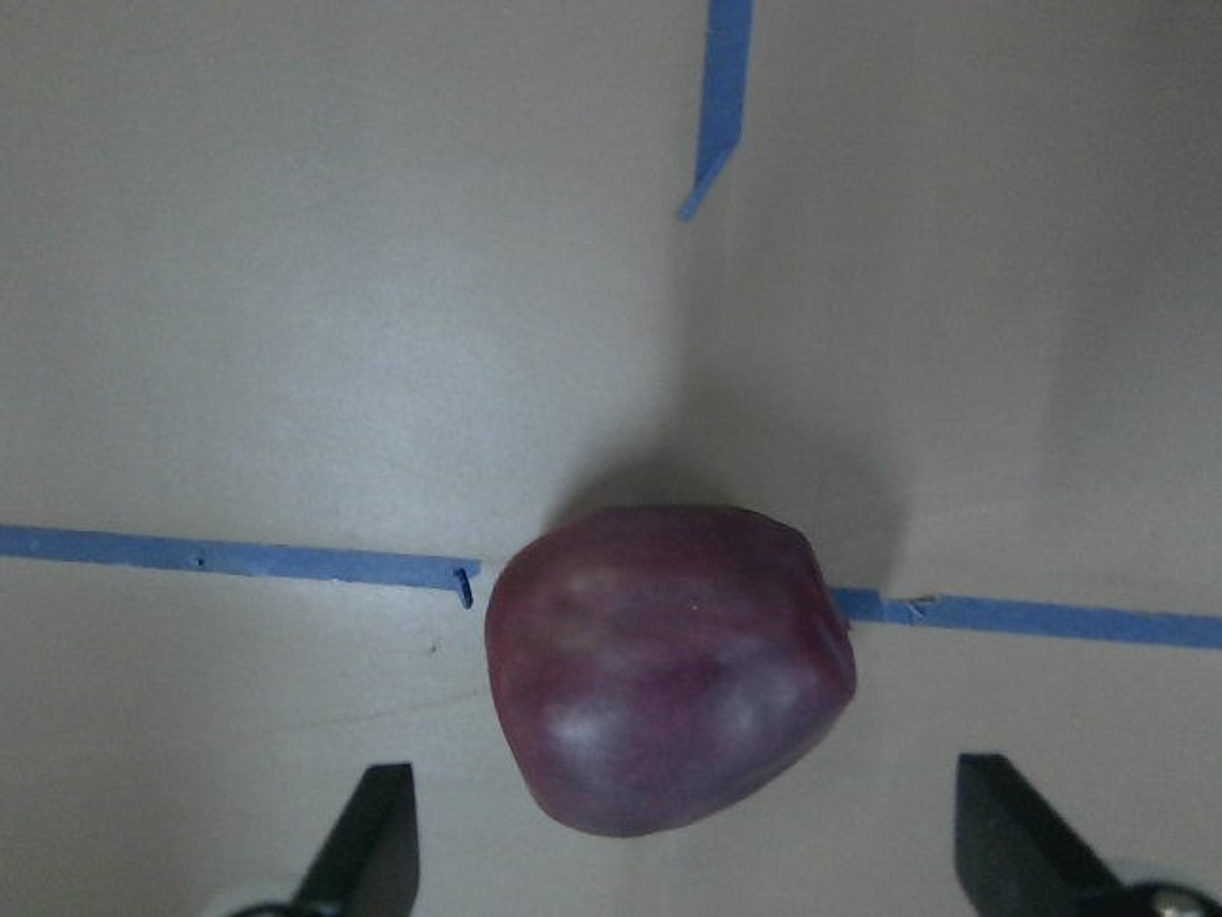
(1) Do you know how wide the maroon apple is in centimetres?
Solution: The maroon apple measures 8.1 centimeters across.
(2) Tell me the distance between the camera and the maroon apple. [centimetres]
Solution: In camera coordinates, the maroon apple has a depth of 19.8 centimeters.
